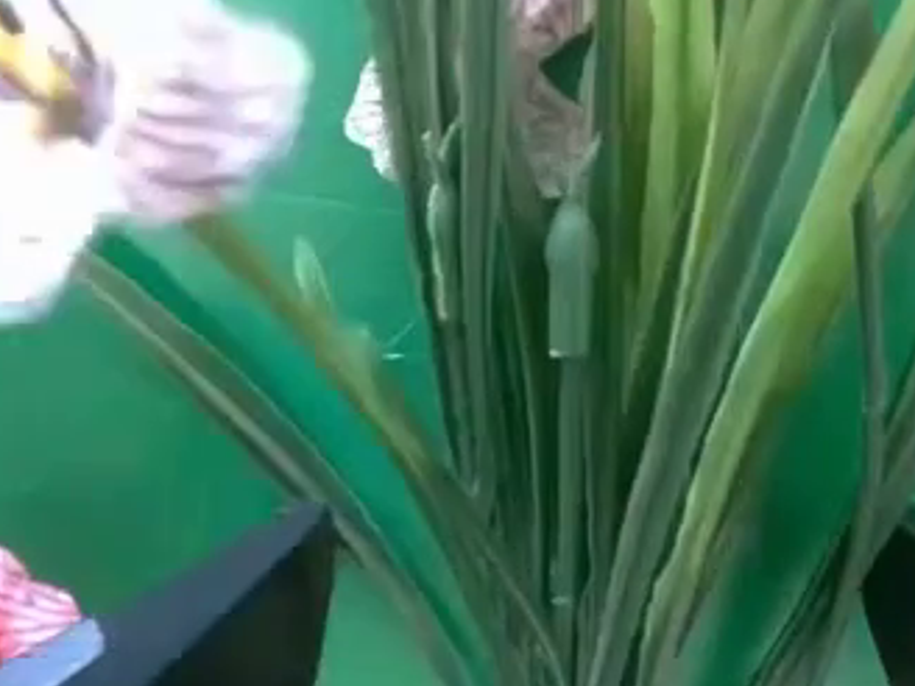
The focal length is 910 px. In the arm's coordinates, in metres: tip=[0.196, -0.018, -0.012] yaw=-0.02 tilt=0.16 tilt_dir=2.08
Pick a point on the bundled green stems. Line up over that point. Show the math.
Bundled green stems: pixel (623, 402)
Spot straight below the gripper: (623, 547)
Gap right in the image: about 0.000 m
Gap up in the image: about 0.019 m
Image right, in the arm's axes = (cos(yaw), sin(yaw)) = (cos(-0.02), sin(-0.02)) = (1.000, -0.020)
Image up, in the arm's axes = (-sin(yaw), cos(yaw)) = (0.020, 1.000)
Move = gap right * image right + gap up * image up = 0.000 * (1.000, -0.020) + 0.019 * (0.020, 1.000) = (0.000, 0.019) m
Goal = tip + move = (0.196, -0.018) + (0.000, 0.019) = (0.196, 0.001) m
Distance to move = sqrt(0.000^2 + 0.019^2) = 0.019 m
Lined up before the move (within 0.02 m)? 0.019 < 0.02, so yes
